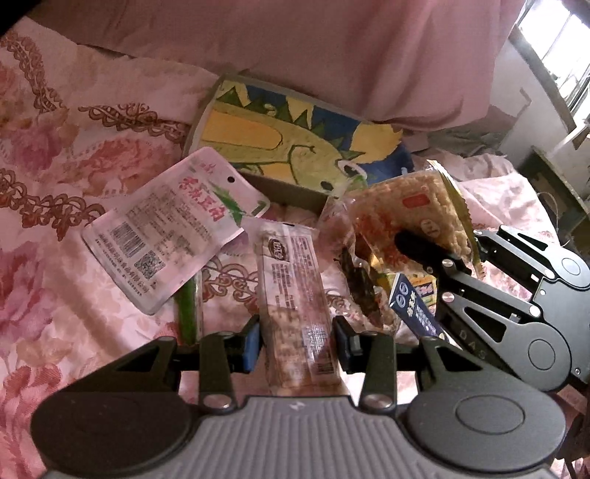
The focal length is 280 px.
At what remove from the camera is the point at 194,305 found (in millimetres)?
196

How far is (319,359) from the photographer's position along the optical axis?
12.7 centimetres

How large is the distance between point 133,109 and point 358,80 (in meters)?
0.478

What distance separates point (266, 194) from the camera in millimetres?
299

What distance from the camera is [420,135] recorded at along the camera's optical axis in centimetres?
62.5

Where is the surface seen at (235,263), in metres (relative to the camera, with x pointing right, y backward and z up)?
(-0.057, -0.247, -0.008)

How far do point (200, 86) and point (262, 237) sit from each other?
0.347 metres

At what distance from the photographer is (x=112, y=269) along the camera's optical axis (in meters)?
0.181

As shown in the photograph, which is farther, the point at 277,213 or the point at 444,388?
the point at 277,213

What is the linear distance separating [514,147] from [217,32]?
113.4 centimetres

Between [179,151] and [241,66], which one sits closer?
[179,151]

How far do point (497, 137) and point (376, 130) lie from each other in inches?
27.66

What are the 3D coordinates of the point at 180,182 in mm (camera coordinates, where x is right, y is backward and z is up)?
(-112, -235, 69)

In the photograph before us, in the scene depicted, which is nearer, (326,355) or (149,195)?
(326,355)

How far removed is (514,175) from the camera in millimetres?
569

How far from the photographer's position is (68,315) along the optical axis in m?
0.145

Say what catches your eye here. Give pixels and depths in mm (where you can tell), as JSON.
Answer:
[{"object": "pink quilt", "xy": [331, 48], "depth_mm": 482}, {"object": "dark packet", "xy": [357, 283]}, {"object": "green stick packet", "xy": [188, 313], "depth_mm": 192}, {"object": "small dark blue box", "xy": [413, 305]}, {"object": "pink floral bedsheet", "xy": [56, 166]}, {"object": "long clear-wrapped snack bar", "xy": [291, 295]}]

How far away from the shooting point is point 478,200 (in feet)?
1.631
